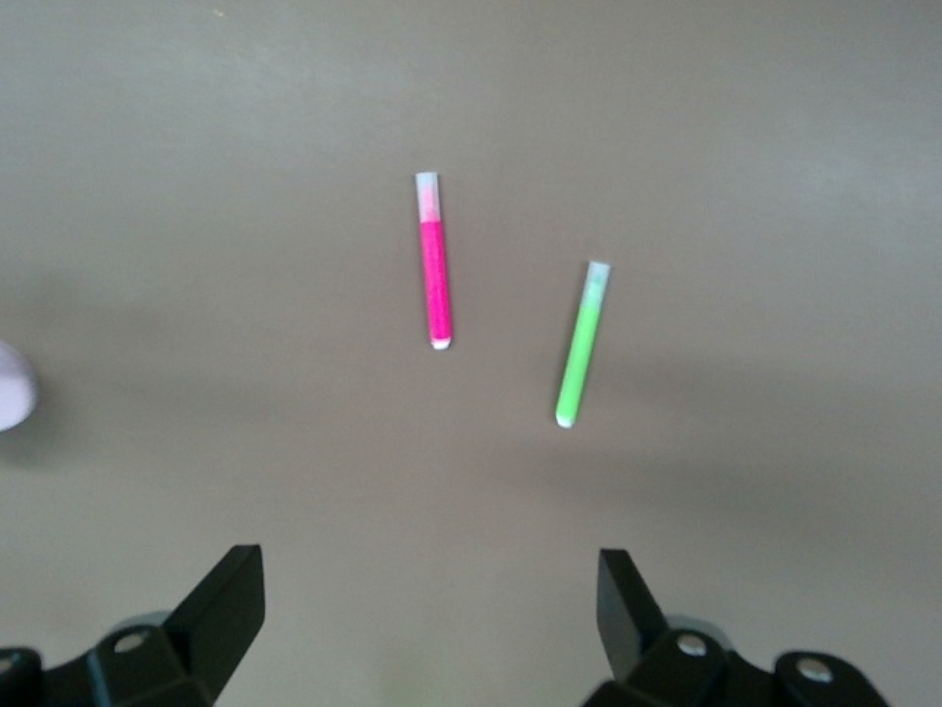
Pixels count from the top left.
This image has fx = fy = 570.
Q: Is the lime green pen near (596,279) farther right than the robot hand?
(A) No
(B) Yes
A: (B) Yes
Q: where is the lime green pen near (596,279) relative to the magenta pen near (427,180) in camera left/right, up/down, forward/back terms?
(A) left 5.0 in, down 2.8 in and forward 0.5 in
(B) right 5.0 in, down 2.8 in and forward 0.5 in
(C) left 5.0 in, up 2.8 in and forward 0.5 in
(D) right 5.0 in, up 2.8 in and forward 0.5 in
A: (B) right 5.0 in, down 2.8 in and forward 0.5 in
